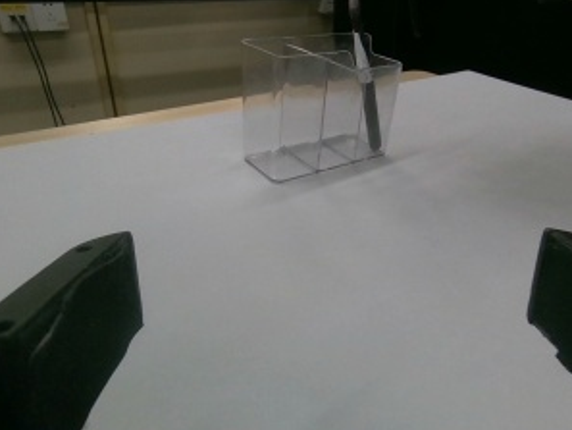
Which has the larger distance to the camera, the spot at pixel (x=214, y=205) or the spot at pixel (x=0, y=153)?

Of the spot at pixel (x=214, y=205) and the spot at pixel (x=0, y=153), the one with the larger depth is the spot at pixel (x=0, y=153).

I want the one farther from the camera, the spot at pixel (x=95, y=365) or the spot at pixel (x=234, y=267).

Between the spot at pixel (x=95, y=365) and the spot at pixel (x=234, y=267), the greater distance from the camera belongs to the spot at pixel (x=234, y=267).

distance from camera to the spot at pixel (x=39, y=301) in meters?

The distance from the camera to the spot at pixel (x=39, y=301) comes out to 0.066 meters.

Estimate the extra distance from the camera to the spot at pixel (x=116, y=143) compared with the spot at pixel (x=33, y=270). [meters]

The spot at pixel (x=116, y=143) is more remote from the camera than the spot at pixel (x=33, y=270) by 0.151 meters.

